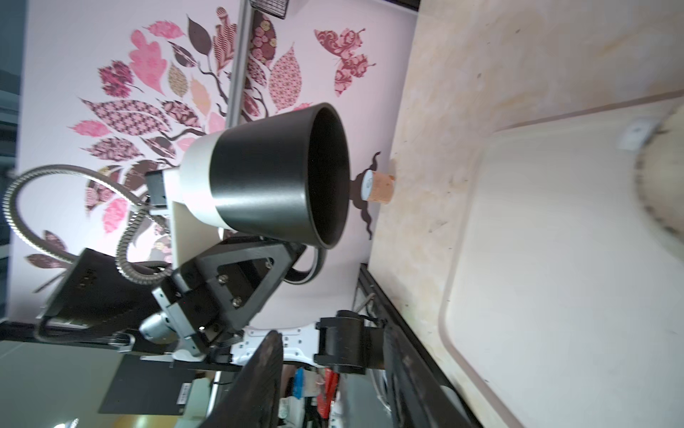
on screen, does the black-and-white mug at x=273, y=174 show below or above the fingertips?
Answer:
Above
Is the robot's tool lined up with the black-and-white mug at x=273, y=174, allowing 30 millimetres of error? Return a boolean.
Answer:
False
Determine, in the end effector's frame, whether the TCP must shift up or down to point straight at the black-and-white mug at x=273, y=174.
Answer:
up
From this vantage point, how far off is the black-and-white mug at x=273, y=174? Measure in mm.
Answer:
133
